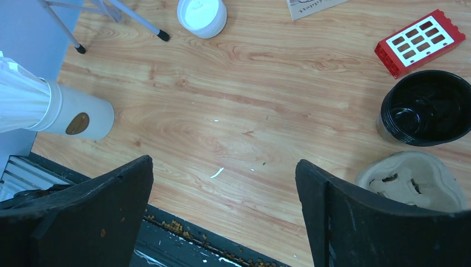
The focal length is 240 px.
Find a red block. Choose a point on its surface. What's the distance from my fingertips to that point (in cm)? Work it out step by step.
Where the fingertips would meet: pixel (223, 161), depth ≈ 14.9 cm
Red block: pixel (430, 37), depth ≈ 36.7 cm
Ahead = object depth − fingertip depth = 36.7 − 14.9 = 21.8 cm
Right of the fingertips ≈ 31.4 cm
Down from the fingertips ≈ -16.5 cm
Straight-line distance = √(ahead² + right² + down²) = √(21.8² + 31.4² + (-16.5)²) = 41.6 cm
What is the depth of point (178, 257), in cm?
47.2
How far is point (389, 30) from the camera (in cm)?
41.9
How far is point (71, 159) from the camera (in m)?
0.607
